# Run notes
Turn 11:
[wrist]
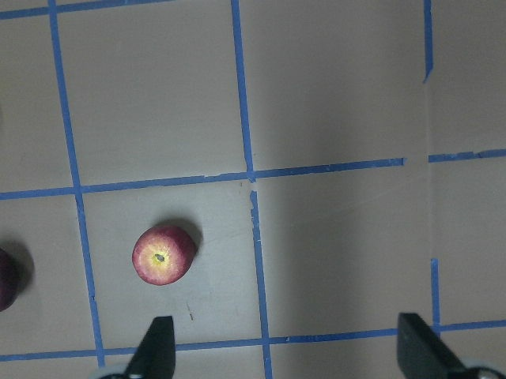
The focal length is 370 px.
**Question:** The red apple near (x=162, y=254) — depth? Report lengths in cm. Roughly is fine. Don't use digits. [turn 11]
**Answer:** Forty-five centimetres

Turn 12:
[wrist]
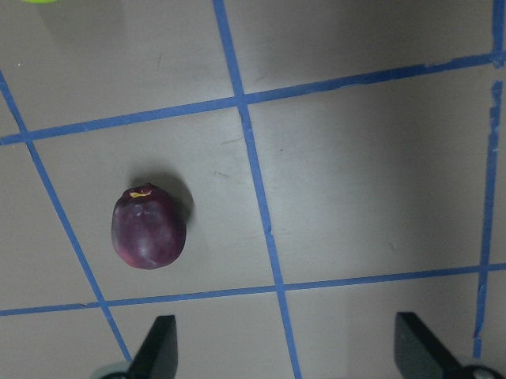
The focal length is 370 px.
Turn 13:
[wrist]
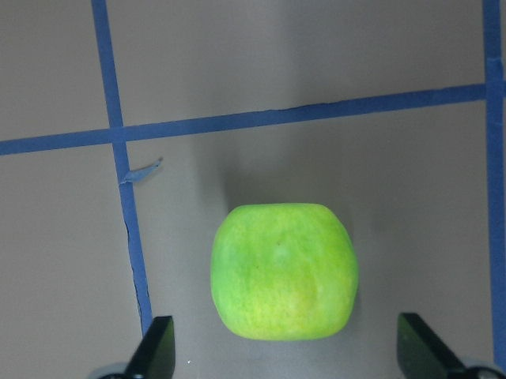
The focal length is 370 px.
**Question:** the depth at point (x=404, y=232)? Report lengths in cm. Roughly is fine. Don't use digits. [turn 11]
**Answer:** Fifty centimetres

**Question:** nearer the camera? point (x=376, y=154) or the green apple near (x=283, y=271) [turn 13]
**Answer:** The green apple near (x=283, y=271)

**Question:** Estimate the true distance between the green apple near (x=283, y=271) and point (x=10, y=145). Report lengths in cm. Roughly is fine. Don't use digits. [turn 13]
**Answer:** Twenty-one centimetres

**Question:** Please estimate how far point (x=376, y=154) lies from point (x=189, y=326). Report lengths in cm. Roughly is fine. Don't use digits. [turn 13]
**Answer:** Seventeen centimetres

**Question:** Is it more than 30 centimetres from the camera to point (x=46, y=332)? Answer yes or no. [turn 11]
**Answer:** Yes

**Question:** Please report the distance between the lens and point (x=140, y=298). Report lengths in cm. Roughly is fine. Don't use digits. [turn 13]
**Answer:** Twenty-six centimetres

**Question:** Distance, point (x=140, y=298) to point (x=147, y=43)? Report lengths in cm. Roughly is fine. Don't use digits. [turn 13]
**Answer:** Seventeen centimetres

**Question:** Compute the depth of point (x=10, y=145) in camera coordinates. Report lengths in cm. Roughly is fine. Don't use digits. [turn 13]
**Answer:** Twenty-five centimetres

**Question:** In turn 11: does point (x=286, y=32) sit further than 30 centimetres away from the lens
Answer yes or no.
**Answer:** Yes

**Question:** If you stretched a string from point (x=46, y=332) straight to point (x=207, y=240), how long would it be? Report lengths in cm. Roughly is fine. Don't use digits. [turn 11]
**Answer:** Twenty-seven centimetres

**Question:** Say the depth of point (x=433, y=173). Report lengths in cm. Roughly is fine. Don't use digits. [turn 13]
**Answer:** Twenty-three centimetres

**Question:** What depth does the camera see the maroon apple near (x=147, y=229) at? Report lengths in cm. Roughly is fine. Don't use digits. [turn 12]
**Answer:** Thirty-seven centimetres

